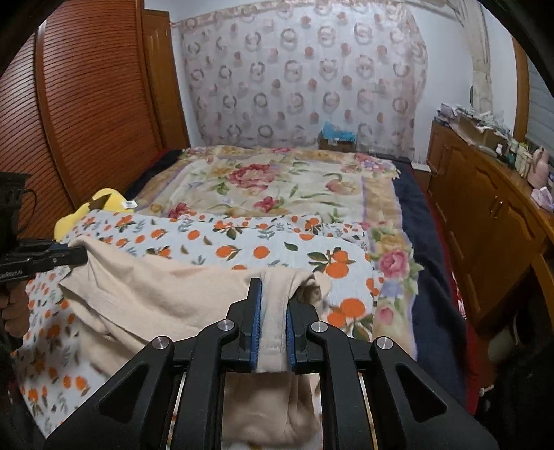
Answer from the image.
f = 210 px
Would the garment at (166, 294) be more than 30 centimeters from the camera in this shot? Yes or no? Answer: No
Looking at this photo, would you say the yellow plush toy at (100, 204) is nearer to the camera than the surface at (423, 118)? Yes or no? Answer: Yes
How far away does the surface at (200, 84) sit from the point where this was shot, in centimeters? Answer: Maybe 172.5 centimeters.
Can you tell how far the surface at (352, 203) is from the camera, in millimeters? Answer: It's 822 millimeters away.
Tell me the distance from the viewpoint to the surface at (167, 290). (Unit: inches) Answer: Approximately 6.6 inches.
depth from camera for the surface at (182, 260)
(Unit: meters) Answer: Its depth is about 0.275 meters.
